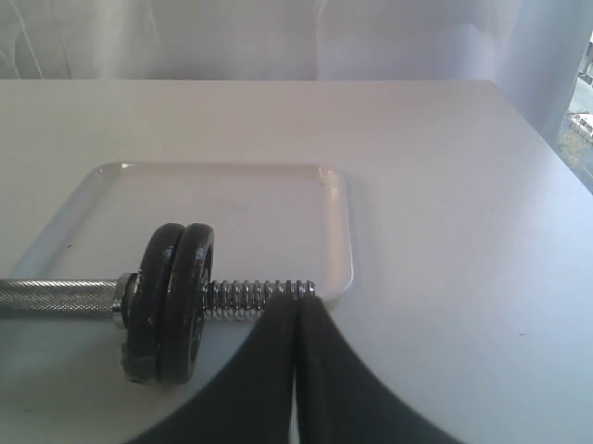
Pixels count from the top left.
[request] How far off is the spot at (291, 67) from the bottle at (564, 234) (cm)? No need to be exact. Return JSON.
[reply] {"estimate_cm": null}
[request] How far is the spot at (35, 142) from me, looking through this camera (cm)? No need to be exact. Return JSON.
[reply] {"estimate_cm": 50}
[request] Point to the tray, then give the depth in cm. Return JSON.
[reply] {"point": [221, 212], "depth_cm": 38}
